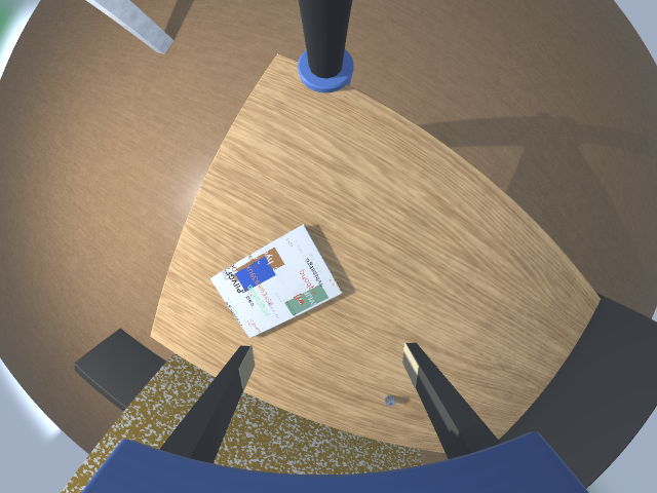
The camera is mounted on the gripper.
(1) I'd like to know the distance between the surface at (288, 239) and the gear @ (390, 401). Report lengths in cm.
Solution: About 38.4cm.
(2) Find the distance between the gear @ (390, 401) and the camera. Report lengths in cm.
Solution: About 47.2cm.
(3) what is distance of the book @ (276, 282) to the camera
Report lengths in cm.
Solution: About 42.5cm.
